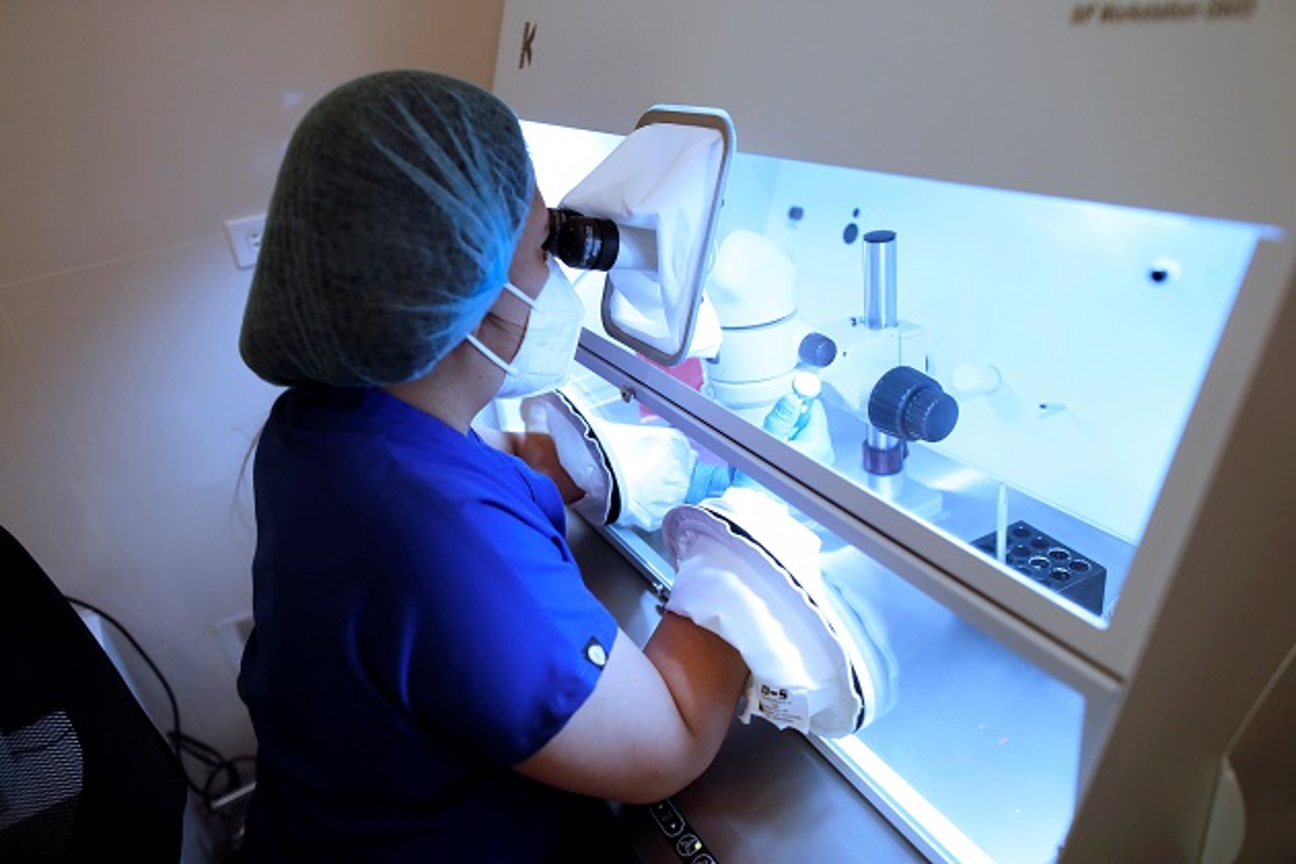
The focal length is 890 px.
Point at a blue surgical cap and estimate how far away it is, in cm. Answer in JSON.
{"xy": [387, 231], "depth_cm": 64.6}
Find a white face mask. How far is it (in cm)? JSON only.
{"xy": [542, 340], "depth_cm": 82.9}
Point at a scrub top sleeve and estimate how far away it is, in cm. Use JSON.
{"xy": [498, 628], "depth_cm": 66.5}
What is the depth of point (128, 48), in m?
1.099
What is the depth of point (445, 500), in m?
0.689
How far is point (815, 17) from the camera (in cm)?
67.6
